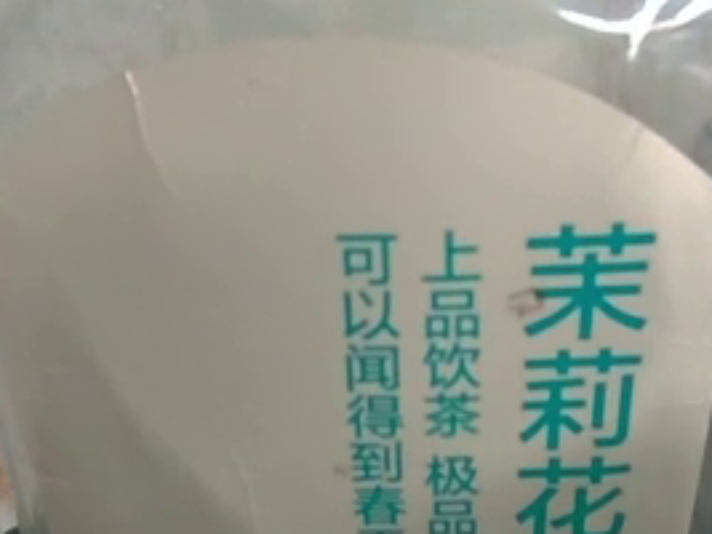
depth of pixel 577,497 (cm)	6.2
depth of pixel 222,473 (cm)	6.2
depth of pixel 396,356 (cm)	5.9
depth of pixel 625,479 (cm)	6.2
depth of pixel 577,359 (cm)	5.9
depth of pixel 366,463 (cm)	6.1
